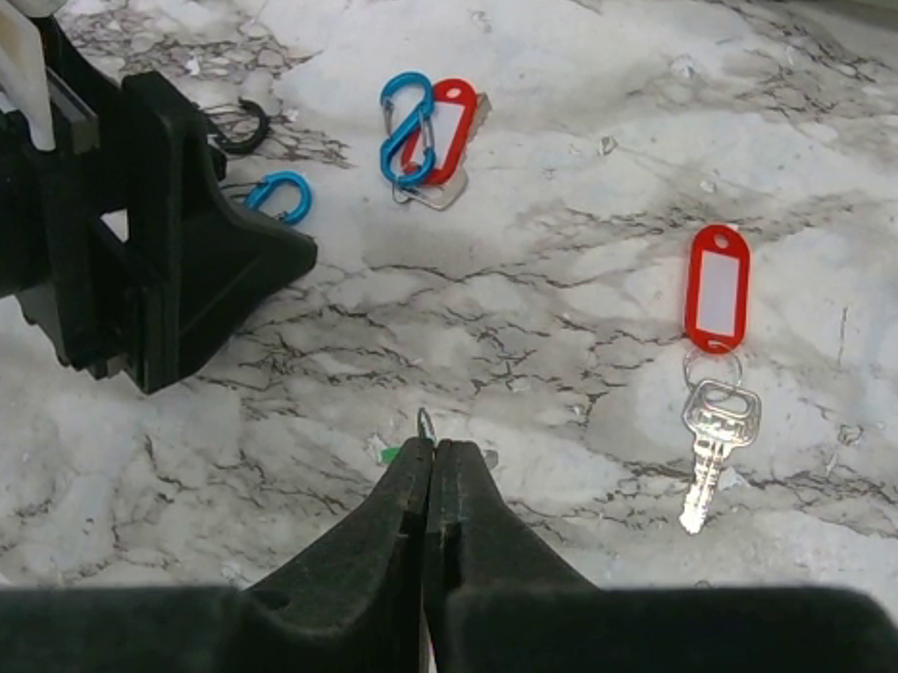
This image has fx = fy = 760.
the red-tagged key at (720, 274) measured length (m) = 0.047
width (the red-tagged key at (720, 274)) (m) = 0.022
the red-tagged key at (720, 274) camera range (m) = 0.270
